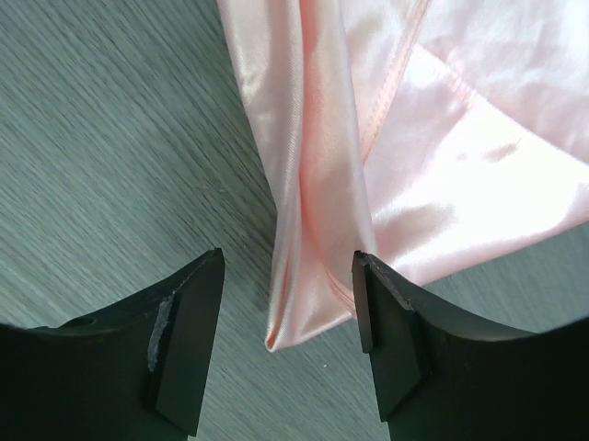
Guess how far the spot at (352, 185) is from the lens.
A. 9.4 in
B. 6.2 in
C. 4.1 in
B

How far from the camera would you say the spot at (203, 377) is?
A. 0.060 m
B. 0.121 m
B

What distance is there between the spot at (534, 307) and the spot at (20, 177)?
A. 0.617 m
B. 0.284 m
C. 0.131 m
B

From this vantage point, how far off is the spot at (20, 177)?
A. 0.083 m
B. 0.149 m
B

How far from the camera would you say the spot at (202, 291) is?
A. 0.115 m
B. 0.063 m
A

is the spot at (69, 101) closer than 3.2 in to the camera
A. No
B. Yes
A

